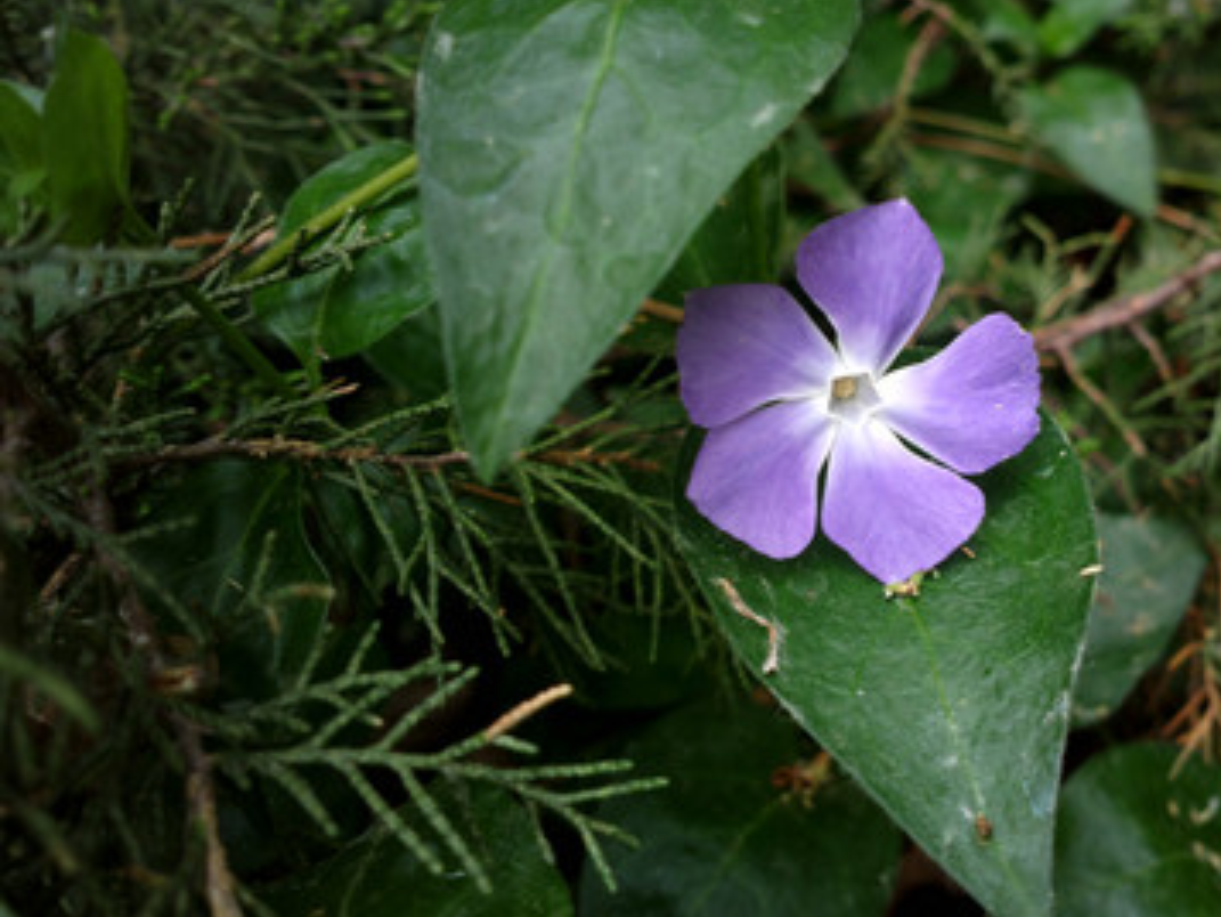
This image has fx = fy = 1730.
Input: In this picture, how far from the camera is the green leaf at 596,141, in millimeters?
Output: around 169 millimeters
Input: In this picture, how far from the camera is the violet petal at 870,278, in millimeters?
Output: around 208 millimeters
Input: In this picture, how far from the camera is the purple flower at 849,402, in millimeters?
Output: around 217 millimeters
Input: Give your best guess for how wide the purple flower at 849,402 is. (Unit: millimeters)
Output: around 43 millimeters
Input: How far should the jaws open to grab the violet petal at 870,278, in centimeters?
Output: around 1.6 centimeters
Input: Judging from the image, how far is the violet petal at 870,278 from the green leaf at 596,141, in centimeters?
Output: around 4.9 centimeters
